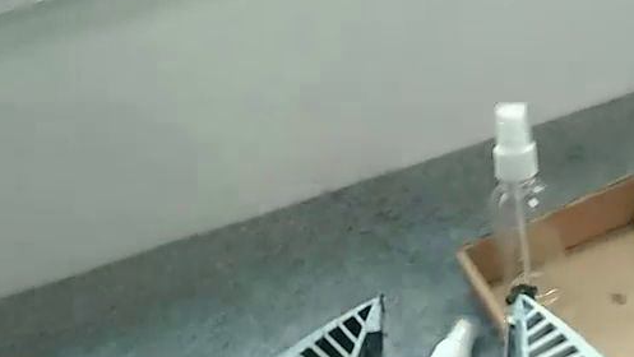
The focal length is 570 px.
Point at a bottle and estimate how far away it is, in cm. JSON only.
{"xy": [531, 249], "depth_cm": 35.7}
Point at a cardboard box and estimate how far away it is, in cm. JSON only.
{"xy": [610, 301], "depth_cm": 37.1}
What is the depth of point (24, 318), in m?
0.51
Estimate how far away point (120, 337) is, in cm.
46.5
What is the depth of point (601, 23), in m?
0.52
